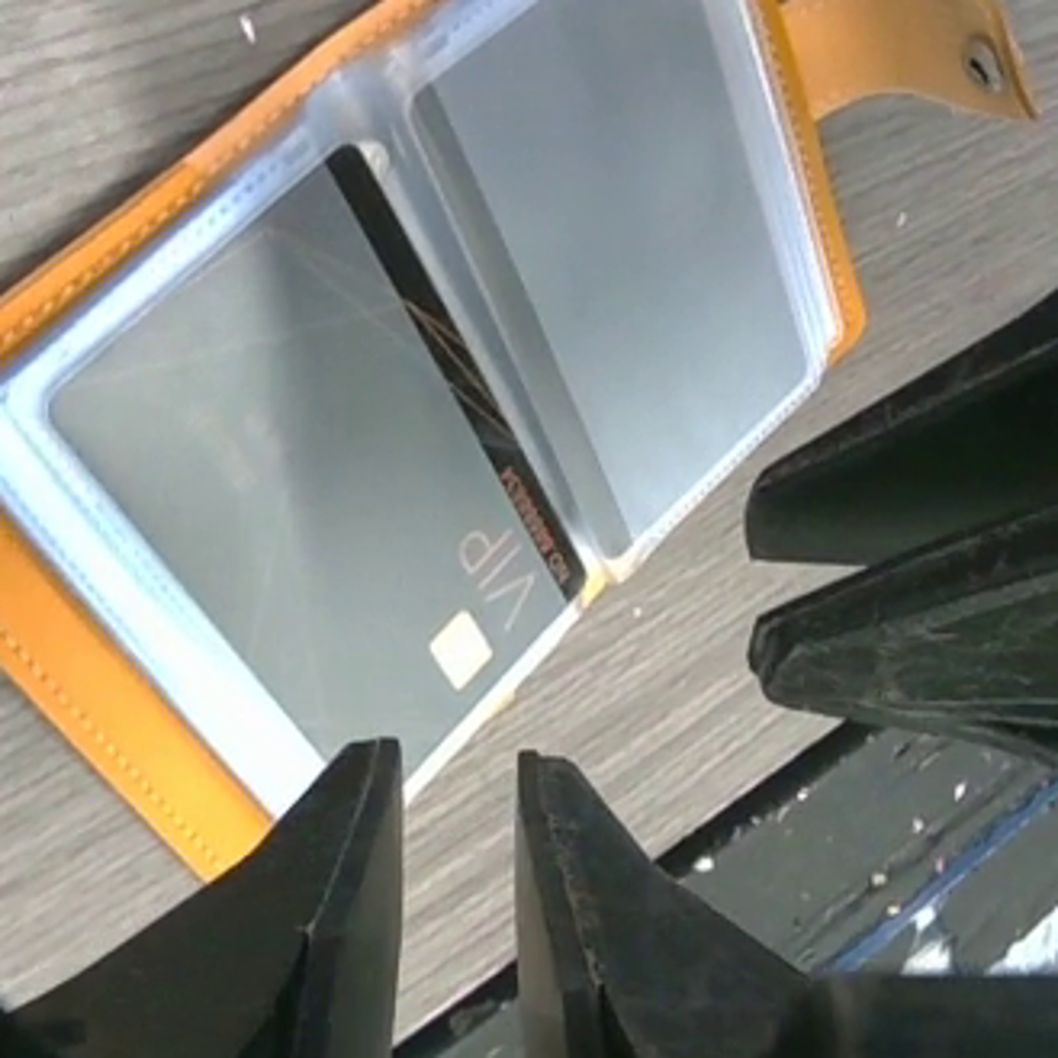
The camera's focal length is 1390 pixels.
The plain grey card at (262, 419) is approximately 4.9 cm in width.
